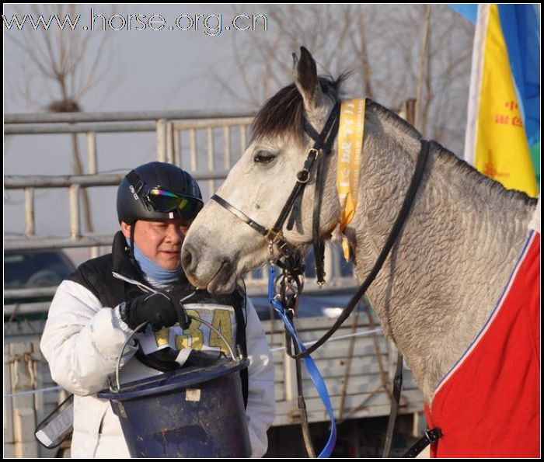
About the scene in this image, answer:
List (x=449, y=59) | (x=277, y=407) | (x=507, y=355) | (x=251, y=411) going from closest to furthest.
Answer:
(x=507, y=355), (x=251, y=411), (x=277, y=407), (x=449, y=59)

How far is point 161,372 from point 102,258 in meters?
0.70

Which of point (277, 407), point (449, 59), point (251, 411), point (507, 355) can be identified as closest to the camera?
point (507, 355)

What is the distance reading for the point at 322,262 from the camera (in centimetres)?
617

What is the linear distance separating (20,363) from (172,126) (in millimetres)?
3087

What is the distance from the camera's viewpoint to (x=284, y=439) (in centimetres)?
1287

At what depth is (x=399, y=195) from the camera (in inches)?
233

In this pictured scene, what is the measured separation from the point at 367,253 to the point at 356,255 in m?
0.11

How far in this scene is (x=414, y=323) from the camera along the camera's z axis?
5945mm

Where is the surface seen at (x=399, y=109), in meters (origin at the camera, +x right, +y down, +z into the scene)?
(1.18, -1.12, 14.26)

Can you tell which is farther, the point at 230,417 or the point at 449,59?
the point at 449,59

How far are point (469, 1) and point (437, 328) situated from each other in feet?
31.9

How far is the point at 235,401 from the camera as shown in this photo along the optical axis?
566 centimetres

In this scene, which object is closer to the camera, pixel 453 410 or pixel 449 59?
pixel 453 410

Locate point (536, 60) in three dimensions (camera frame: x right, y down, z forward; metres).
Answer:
(2.35, -1.52, 13.69)

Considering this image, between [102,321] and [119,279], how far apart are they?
2.42ft

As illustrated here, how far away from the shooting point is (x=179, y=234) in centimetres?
646

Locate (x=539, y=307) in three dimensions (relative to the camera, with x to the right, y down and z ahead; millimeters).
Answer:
(962, 274, 5539)

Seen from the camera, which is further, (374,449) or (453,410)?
(374,449)

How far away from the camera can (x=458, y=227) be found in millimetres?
5879

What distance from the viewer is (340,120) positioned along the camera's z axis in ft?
19.5

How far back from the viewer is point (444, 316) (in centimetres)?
585

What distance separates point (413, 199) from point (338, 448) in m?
8.02
